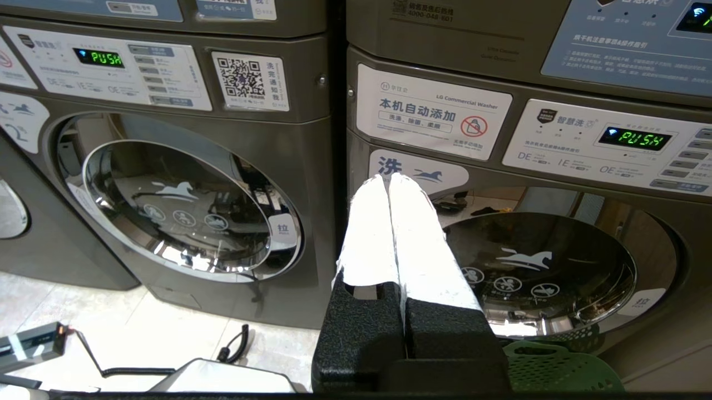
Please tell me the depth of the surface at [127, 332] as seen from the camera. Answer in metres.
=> 1.184 m.
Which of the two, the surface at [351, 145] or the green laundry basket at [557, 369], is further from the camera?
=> The green laundry basket at [557, 369].
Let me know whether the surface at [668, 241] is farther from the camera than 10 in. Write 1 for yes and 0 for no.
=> 1
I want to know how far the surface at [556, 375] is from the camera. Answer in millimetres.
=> 969 mm.
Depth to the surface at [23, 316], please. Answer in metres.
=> 1.211 m.
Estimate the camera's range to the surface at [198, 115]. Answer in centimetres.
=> 56.6 cm.
